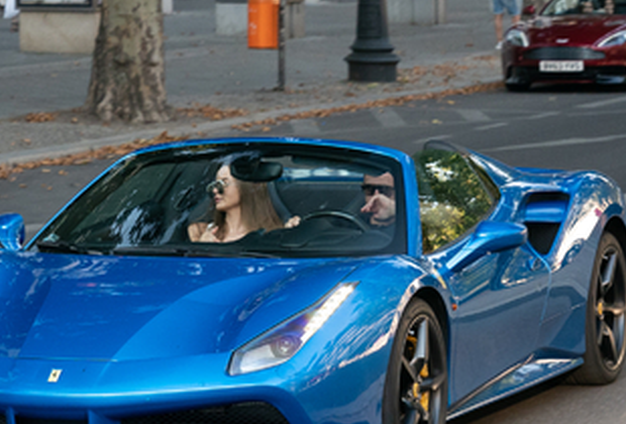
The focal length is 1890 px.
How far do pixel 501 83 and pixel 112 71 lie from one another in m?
7.54

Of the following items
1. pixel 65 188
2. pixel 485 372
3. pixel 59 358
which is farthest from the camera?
pixel 65 188

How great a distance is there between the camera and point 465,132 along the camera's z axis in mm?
19243

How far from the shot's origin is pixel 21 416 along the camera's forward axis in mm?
5683

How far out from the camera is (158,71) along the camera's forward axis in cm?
1985

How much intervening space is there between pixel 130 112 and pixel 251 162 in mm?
12920

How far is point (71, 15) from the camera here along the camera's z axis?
28914mm

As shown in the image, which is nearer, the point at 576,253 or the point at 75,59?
the point at 576,253

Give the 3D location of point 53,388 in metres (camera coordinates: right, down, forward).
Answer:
(-0.78, 0.53, 5.62)

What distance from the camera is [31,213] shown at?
13771 millimetres

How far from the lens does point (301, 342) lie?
573 cm

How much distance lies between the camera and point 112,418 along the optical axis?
563 centimetres

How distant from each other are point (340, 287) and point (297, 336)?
0.30 metres

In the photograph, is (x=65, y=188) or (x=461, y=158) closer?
(x=461, y=158)

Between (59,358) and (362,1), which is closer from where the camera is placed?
(59,358)

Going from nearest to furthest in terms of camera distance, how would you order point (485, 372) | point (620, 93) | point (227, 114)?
point (485, 372)
point (227, 114)
point (620, 93)

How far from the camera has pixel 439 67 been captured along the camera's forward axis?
27.6 m

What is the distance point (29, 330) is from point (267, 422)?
83 centimetres

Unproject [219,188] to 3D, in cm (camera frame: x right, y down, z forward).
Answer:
(-34, -8, 678)

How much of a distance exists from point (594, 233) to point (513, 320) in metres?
0.88

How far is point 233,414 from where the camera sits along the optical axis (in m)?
5.68

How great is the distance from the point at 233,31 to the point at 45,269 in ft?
91.5

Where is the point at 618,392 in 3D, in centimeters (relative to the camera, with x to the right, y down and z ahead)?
(125, 74, 774)
